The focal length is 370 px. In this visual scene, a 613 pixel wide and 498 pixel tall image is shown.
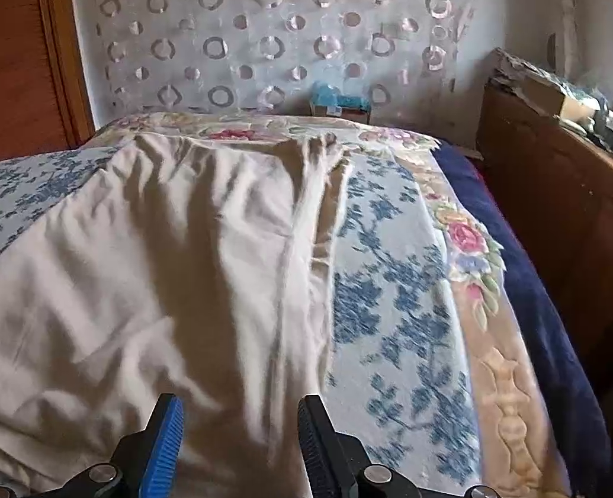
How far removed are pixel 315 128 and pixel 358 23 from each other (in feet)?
2.746

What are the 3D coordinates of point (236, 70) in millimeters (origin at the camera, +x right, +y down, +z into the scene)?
(-353, -1040, 1931)

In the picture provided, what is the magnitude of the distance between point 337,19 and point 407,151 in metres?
0.969

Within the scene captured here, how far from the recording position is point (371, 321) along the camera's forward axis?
27.0cm

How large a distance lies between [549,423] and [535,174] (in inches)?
49.08

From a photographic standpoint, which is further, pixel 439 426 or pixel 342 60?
pixel 342 60

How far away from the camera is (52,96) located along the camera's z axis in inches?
41.78

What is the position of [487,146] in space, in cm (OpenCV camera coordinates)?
(103.6, -61.2, 188.3)

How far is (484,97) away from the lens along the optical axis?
189.2 cm

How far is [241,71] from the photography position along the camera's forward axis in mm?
1939

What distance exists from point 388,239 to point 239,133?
1.185 metres

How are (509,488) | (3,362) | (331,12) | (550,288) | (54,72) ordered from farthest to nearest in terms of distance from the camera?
1. (331,12)
2. (550,288)
3. (54,72)
4. (509,488)
5. (3,362)

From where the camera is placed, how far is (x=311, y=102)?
196.1cm

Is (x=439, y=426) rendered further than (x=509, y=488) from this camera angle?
No

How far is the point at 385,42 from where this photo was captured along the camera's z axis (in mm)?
1789

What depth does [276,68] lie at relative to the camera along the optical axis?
1.931m

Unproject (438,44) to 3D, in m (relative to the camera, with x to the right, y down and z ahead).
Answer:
(0.769, -1.151, 1.746)

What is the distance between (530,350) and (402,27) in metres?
1.751

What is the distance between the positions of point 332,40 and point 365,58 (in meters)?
0.201

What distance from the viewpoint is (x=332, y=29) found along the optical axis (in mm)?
1781

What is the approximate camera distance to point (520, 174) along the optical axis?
60.51 inches

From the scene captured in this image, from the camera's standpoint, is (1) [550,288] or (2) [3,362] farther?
(1) [550,288]

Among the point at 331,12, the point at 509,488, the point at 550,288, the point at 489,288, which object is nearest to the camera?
the point at 509,488
